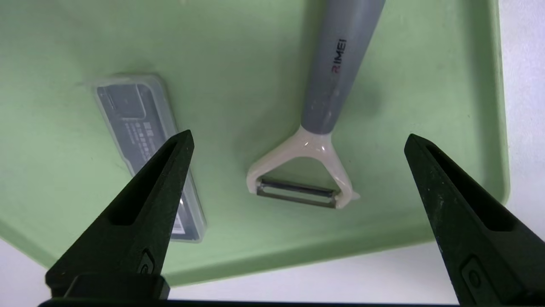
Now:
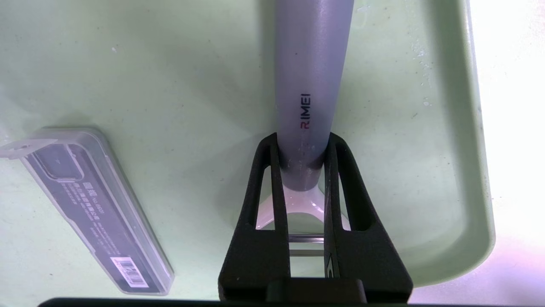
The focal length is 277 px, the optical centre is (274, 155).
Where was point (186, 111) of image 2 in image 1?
[238, 60]
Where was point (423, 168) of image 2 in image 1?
[445, 121]
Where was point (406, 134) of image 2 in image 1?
[431, 86]
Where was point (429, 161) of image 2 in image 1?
[451, 114]
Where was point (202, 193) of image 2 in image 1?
[242, 142]
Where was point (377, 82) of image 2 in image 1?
[408, 34]
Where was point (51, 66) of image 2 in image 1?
[128, 16]
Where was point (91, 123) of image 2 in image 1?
[154, 70]
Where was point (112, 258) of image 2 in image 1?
hidden
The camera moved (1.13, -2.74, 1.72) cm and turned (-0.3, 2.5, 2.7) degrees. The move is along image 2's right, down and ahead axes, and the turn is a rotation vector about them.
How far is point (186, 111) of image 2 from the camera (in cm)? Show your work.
In image 1: (238, 60)
Lens distortion: small
With the camera's turn undone = (238, 60) rotated by (0.3, -2.5, -2.7) degrees = (221, 60)
Shift in y = 60 - 111 = -51 px
Pixels from centre = 60 - 155 = -95 px
Depth = (focal length * move down - pixels from centre * move ahead) / shift = (277 * (-2.74) - (-95) * 1.72) / (-51) = (-758.98 - (-163.4)) / (-51) = -595.58 / (-51) = 11.7 cm
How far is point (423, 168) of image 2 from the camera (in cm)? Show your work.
In image 1: (445, 121)
Lens distortion: small
With the camera's turn undone = (445, 121) rotated by (0.3, -2.5, -2.7) degrees = (427, 113)
Shift in y = 113 - 168 = -55 px
Pixels from centre = 113 - 155 = -42 px
Depth = (focal length * move down - pixels from centre * move ahead) / shift = (277 * (-2.74) - (-42) * 1.72) / (-55) = (-758.98 - (-72.24)) / (-55) = -686.74 / (-55) = 12.5 cm
